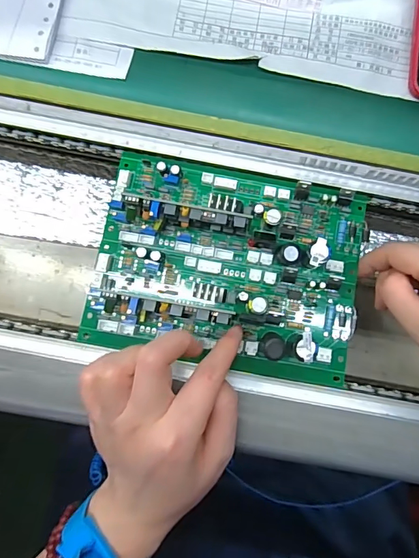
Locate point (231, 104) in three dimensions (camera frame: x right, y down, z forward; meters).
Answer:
(0.016, -0.124, 0.289)

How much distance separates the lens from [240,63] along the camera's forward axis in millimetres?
292

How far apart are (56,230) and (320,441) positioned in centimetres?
28.6

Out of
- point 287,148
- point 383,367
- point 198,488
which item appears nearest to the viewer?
point 198,488

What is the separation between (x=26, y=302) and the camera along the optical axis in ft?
1.33

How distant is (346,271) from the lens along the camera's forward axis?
291mm

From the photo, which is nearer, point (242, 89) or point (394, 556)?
point (242, 89)

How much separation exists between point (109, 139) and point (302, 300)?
17.6 centimetres

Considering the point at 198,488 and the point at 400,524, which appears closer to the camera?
the point at 198,488

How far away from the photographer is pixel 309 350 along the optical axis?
0.842 ft

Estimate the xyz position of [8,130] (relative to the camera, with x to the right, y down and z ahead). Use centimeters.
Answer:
(-14.3, -10.8, 31.0)

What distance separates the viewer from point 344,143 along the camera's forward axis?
27.6 cm

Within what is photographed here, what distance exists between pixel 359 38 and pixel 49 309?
34.6 centimetres

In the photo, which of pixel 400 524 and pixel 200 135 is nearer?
pixel 200 135

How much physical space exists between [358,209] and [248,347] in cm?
12.4

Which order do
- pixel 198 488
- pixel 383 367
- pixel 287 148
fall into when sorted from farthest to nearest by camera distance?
pixel 383 367 → pixel 287 148 → pixel 198 488

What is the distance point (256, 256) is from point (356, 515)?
10.57 inches

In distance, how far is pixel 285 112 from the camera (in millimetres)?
287

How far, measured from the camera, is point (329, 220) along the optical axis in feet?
0.96

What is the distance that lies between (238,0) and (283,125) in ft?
0.35

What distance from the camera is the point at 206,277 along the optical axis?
11.61 inches

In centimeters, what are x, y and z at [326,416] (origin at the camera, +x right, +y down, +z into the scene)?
(7.5, 8.6, 27.3)

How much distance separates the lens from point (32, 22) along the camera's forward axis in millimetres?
294
